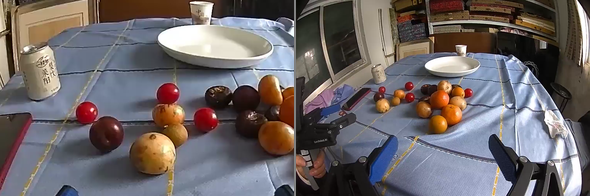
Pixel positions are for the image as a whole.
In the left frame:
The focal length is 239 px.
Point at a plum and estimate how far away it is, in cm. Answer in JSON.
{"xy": [106, 134], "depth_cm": 25.5}
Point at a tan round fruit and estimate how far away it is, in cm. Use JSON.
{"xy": [152, 153], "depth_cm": 22.4}
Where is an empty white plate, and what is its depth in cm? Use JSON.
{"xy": [215, 46], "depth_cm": 54.7}
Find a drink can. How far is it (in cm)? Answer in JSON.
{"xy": [40, 77], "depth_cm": 34.6}
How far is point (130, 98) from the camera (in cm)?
36.8
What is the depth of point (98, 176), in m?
0.235
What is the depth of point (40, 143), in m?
0.280
